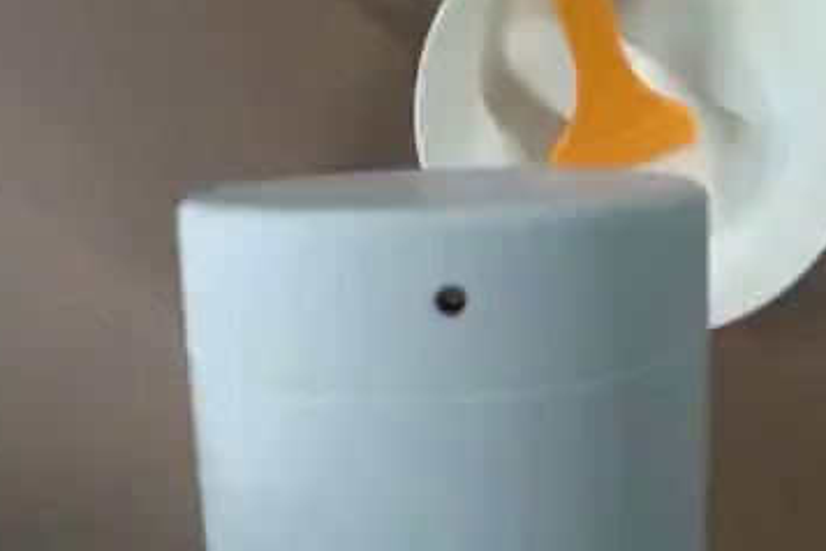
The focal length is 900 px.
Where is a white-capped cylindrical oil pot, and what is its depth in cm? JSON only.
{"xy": [450, 369], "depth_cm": 7.8}
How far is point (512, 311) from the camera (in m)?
0.078
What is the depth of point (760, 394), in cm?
28.5
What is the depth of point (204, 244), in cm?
8.5
